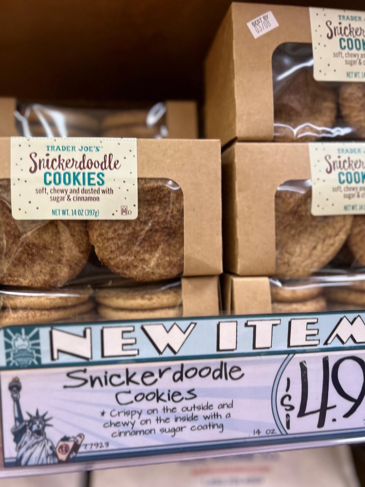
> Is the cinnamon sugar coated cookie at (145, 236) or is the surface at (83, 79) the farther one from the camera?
the surface at (83, 79)
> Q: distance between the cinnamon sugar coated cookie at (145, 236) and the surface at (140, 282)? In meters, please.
0.041 meters
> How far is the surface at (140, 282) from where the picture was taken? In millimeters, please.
431 millimeters
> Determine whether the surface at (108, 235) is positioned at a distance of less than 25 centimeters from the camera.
no
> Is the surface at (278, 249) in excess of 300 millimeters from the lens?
yes
